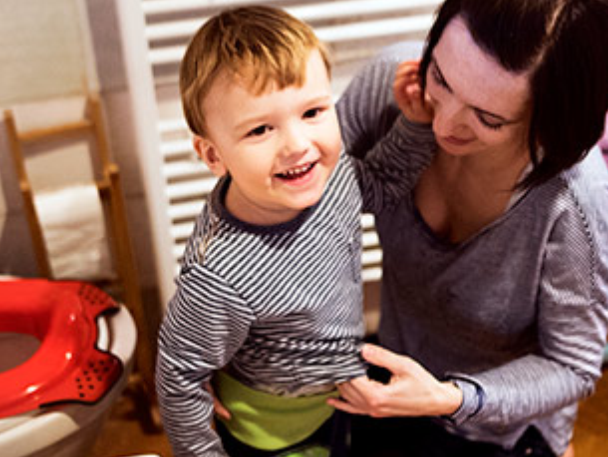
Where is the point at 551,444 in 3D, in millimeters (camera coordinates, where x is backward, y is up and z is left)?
(-1367, -276, -317)

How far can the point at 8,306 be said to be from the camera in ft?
5.09

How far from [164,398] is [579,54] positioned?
0.54 m

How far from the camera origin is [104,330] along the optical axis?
5.03 feet

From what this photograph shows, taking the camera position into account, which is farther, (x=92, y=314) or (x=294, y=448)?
(x=92, y=314)

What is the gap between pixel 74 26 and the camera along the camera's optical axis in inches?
62.6

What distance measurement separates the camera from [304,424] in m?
1.23

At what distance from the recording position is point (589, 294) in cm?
118

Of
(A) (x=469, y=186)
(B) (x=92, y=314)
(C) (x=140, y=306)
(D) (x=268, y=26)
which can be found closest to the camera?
(D) (x=268, y=26)

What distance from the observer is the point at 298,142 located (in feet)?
3.21

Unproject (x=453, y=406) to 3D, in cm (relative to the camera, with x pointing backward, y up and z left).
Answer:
(-115, -19, -16)

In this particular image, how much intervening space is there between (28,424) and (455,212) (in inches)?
24.0

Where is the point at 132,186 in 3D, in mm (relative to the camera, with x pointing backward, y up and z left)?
(-1790, 69, 284)

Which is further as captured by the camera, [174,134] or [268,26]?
[174,134]

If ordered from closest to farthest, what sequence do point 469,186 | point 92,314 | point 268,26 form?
point 268,26
point 469,186
point 92,314

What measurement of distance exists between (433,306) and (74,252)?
2.22 feet

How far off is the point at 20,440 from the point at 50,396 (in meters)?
0.07

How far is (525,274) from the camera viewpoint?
1215 millimetres

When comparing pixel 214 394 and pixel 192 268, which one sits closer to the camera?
pixel 192 268

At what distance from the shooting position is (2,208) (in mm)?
1766

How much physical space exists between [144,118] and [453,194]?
0.52m

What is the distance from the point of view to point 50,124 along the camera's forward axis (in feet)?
5.50

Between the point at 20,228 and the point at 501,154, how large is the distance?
0.93m
